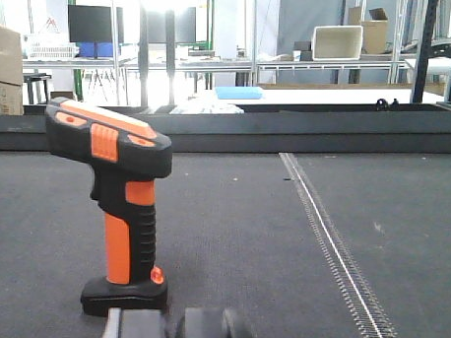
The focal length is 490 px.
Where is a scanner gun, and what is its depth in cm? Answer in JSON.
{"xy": [118, 204], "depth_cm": 41.1}
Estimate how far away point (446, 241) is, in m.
0.578
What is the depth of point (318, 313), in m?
0.438
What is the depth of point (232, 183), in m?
0.827
